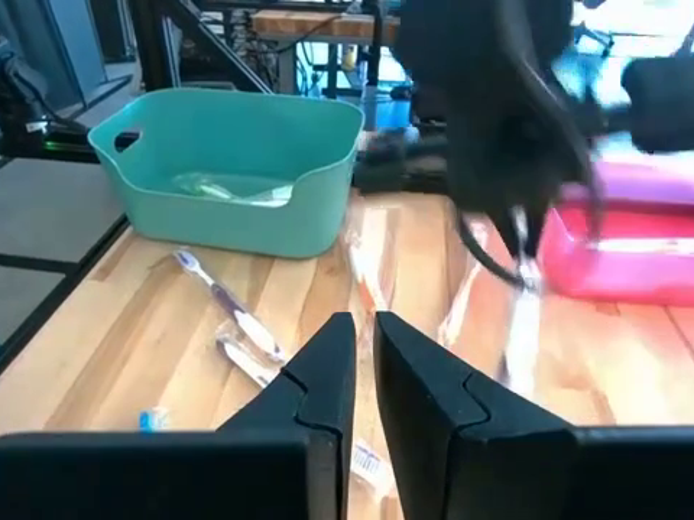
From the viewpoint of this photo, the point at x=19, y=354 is 39.3 cm away.
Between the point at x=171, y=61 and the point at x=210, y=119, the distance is 8.1 cm.
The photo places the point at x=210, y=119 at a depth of 59.5 cm.
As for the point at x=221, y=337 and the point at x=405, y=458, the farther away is the point at x=221, y=337.
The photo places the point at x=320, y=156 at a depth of 59.3 cm.
